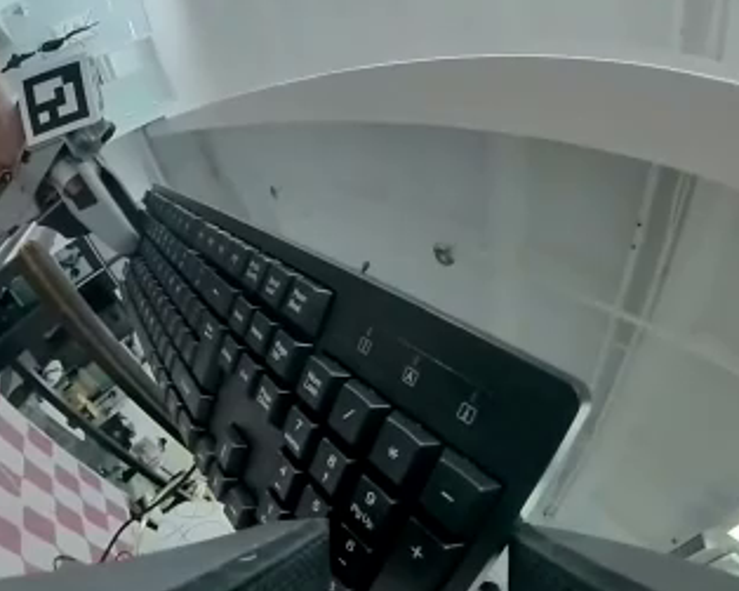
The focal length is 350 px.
Q1. What's the camera-distance offset of pixel (x=589, y=521) beyond pixel (x=636, y=264)? Round it. Use a full sentence.
A1. The difference in camera distance, pixel (x=589, y=521) minus pixel (x=636, y=264), is 2.0 metres.

Q2. From where the camera is, is pixel (x=589, y=250) the more distant one compared to pixel (x=627, y=429)? (Y/N)
A2. N

Q3. How far away from the viewer does pixel (x=730, y=356) sit? Round it. Use a full sentence.
A3. The distance between the lens and pixel (x=730, y=356) is 1.6 metres.

